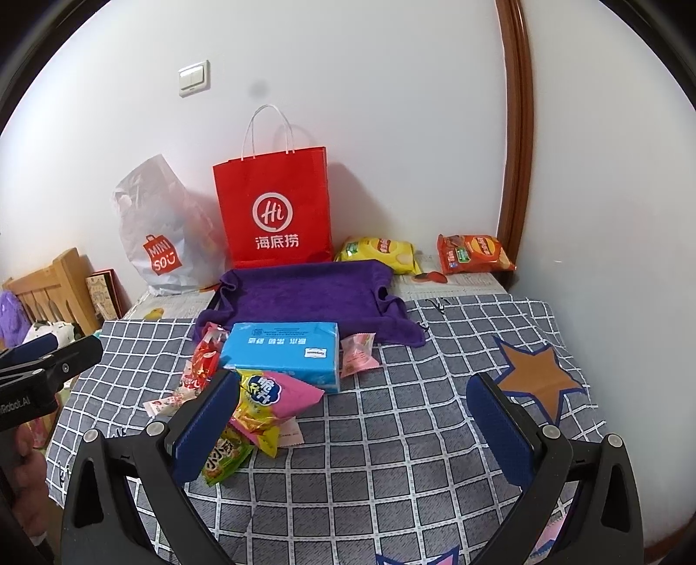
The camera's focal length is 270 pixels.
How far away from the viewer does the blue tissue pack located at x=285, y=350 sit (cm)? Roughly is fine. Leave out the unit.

32

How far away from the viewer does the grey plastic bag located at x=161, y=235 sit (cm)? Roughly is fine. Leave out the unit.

45

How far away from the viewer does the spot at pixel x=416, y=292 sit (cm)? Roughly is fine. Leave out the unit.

53

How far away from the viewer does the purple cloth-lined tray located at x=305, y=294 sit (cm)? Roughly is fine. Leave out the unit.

52

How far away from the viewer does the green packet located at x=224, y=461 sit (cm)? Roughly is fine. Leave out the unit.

22

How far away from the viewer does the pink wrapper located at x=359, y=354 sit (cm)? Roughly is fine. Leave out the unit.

36

